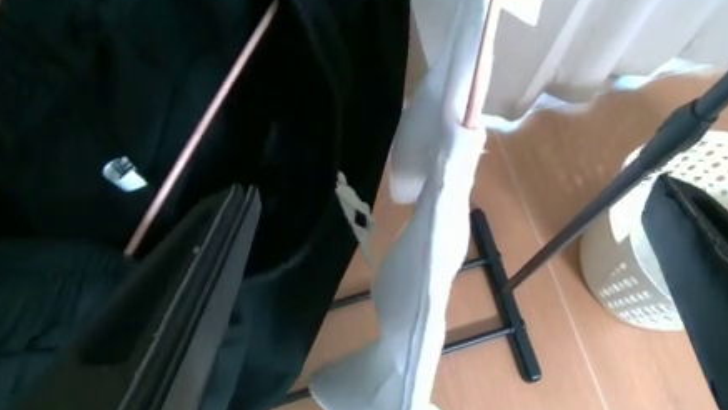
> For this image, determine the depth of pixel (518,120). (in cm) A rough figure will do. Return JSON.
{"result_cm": 132}
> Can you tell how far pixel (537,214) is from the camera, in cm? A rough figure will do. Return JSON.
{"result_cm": 124}
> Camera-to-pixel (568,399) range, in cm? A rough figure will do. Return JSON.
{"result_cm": 110}
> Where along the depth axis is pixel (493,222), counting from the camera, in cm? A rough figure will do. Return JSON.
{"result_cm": 123}
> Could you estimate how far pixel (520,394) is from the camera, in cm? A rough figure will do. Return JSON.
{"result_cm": 111}
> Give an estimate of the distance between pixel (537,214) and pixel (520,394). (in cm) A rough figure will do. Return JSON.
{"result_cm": 41}
